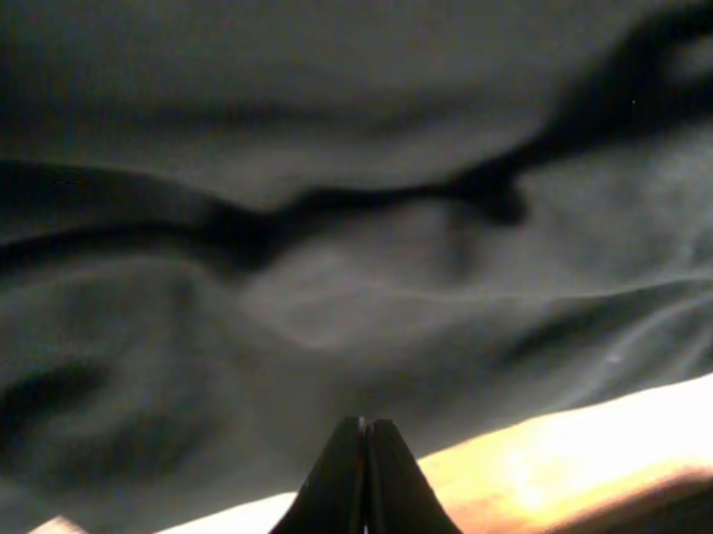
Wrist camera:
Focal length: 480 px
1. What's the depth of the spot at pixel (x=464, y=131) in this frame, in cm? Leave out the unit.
12.9
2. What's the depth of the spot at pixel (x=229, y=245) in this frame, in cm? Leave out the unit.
14.1
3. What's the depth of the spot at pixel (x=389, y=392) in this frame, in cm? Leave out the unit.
18.1
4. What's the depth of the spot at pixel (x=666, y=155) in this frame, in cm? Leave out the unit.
13.8
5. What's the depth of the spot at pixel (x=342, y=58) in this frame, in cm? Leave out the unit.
11.7
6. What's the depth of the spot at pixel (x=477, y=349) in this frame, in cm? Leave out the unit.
17.3
